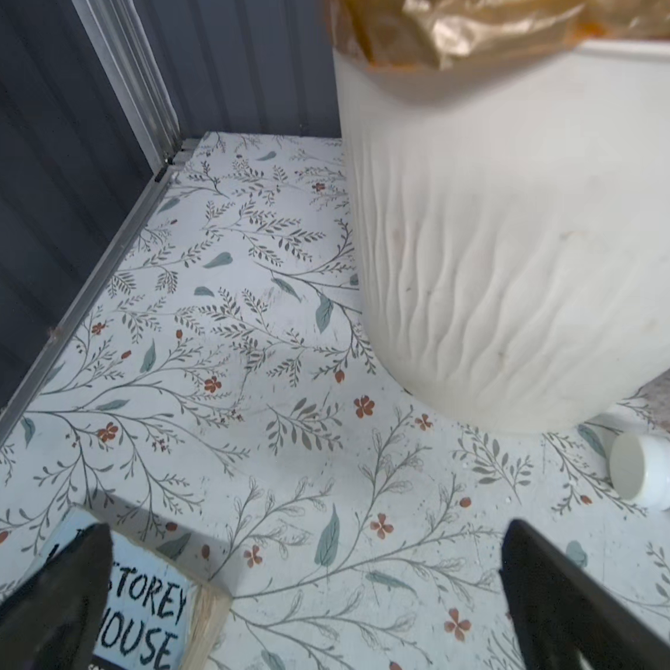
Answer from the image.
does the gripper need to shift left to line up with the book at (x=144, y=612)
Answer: Yep.
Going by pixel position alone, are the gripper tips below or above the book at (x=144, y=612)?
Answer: In the photo, the gripper tips are above the book at (x=144, y=612).
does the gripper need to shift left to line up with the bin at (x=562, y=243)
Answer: Nope.
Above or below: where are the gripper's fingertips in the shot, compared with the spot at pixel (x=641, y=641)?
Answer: The gripper's fingertips appear above the spot at pixel (x=641, y=641) in the shot.
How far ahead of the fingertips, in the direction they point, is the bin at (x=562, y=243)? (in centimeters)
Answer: That'd be 6.8 cm.
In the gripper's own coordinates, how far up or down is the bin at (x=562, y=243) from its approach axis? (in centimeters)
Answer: Go 4.9 cm up.
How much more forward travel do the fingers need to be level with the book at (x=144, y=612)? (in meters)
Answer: 0.068 m from the fingertips.
